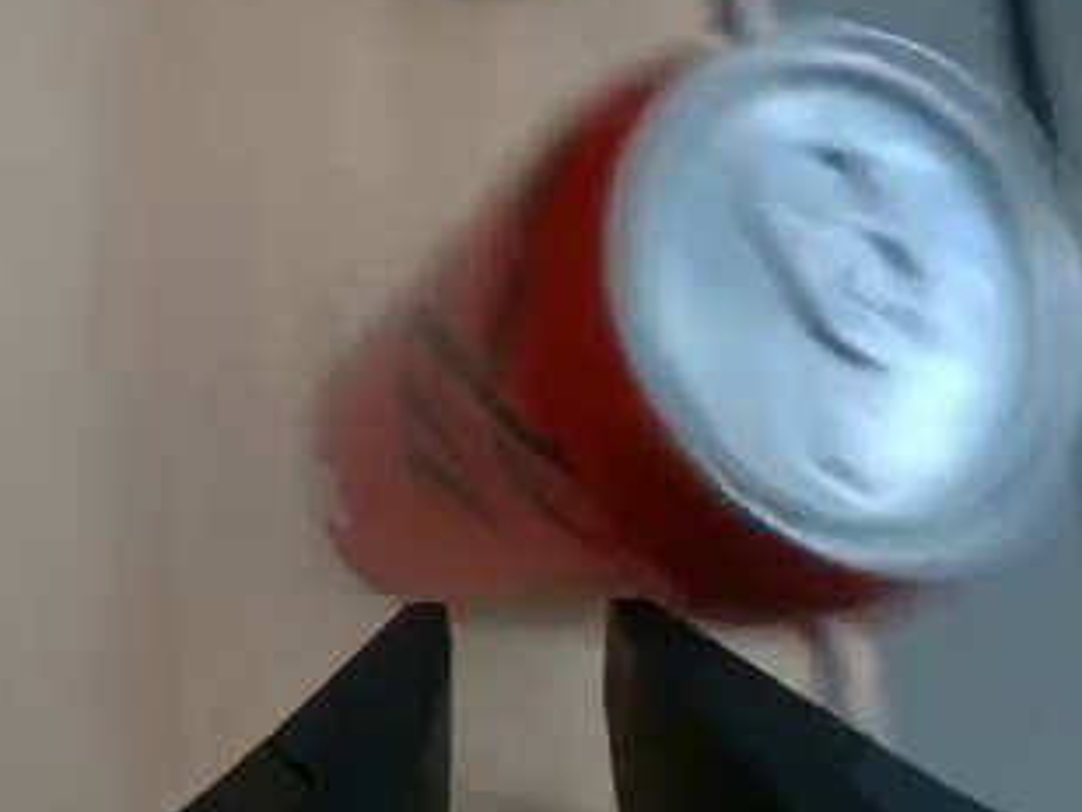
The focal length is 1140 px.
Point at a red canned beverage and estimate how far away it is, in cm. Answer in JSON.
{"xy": [716, 400], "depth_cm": 10.4}
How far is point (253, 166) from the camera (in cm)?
22.7
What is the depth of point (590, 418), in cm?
10.9
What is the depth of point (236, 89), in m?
0.229
